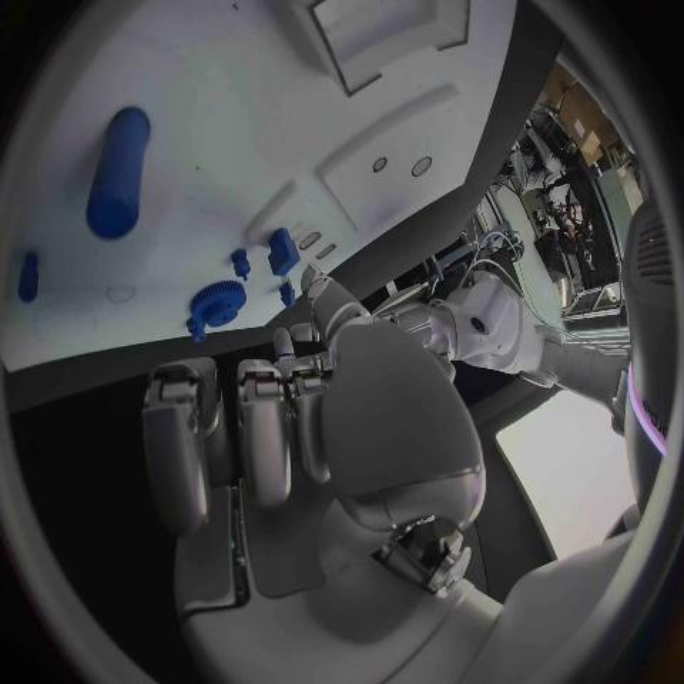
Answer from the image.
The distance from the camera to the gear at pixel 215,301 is 16 cm.
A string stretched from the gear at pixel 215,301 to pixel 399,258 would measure 38 cm.
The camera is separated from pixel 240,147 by 7 cm.
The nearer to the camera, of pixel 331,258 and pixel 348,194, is pixel 348,194.
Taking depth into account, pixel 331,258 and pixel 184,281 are 17 cm apart.
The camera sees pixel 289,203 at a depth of 12 cm.
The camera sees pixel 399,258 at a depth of 41 cm.
